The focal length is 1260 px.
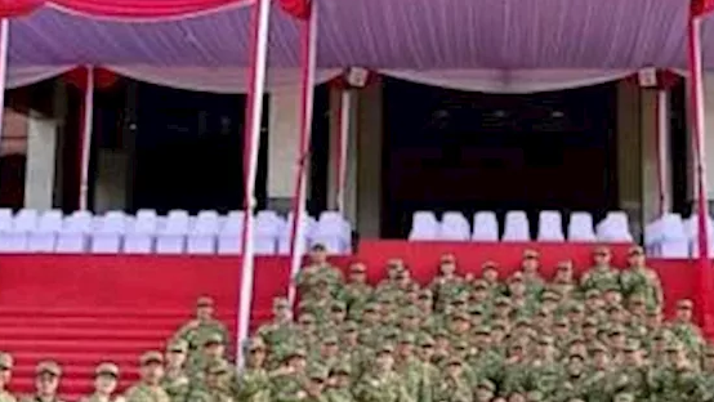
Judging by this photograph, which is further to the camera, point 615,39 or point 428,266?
point 615,39

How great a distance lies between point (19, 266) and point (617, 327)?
6620 mm

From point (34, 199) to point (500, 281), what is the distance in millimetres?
10139

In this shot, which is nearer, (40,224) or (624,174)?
(40,224)

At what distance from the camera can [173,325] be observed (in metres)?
12.6

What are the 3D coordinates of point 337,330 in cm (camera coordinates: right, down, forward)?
(-17, 112, 1089)

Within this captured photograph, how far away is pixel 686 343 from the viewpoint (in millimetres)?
9561

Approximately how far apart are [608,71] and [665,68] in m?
0.77

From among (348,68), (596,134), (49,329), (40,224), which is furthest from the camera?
(596,134)

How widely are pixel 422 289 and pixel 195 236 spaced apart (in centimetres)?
321

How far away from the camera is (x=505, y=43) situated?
1639 centimetres

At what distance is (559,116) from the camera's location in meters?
21.4

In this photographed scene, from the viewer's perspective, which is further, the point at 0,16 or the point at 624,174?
the point at 624,174

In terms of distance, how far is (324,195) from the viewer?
2020 cm

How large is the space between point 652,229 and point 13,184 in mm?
11954

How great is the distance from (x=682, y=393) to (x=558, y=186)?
43.7 feet

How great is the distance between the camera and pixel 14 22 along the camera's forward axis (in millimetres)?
15550

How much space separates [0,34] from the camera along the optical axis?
45.4ft

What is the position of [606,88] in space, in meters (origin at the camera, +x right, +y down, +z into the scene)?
(4.10, -1.85, 20.75)

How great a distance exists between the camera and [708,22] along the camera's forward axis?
15054 millimetres

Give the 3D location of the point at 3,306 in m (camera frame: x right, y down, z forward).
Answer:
(-3.75, 1.12, 13.37)

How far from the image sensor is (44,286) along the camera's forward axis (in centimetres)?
1355

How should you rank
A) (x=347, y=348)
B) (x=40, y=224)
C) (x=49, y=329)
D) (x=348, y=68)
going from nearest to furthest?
1. (x=347, y=348)
2. (x=49, y=329)
3. (x=40, y=224)
4. (x=348, y=68)
